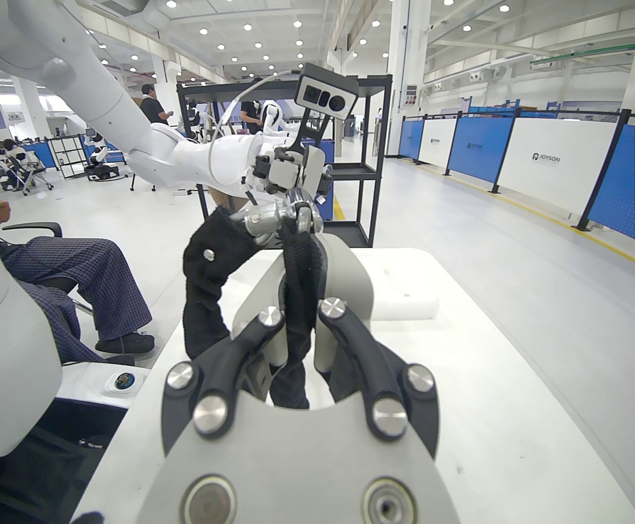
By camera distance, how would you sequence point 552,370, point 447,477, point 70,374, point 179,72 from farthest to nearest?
1. point 179,72
2. point 552,370
3. point 70,374
4. point 447,477

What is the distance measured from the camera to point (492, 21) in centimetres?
392.8

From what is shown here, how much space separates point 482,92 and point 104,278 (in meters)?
6.44

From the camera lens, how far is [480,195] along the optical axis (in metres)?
3.25

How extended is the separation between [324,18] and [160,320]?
261.24 inches

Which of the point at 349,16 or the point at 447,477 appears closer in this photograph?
the point at 447,477

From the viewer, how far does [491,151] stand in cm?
322.0

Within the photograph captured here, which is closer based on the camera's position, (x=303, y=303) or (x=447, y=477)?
(x=303, y=303)

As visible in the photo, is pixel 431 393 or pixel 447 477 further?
pixel 447 477

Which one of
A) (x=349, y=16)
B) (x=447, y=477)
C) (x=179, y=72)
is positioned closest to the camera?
(x=447, y=477)

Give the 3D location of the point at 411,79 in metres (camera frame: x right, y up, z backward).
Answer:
(1.797, 3.039, -3.867)

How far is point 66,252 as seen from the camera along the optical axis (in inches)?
30.40

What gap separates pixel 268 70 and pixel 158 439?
285.13 inches

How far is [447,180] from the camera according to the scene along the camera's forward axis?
156.81 inches

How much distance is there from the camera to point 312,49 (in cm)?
538.4

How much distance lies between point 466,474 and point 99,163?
18.381ft

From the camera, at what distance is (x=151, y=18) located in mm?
4233

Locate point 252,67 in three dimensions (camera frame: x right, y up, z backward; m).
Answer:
(-1.328, 4.646, -5.613)

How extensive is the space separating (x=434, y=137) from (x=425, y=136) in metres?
0.25

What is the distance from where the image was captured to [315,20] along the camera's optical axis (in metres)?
4.99

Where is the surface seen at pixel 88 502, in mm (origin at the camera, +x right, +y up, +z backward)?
(-229, -259, -218)

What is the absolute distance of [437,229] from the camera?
2261 mm

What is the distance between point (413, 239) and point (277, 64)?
5.97 metres
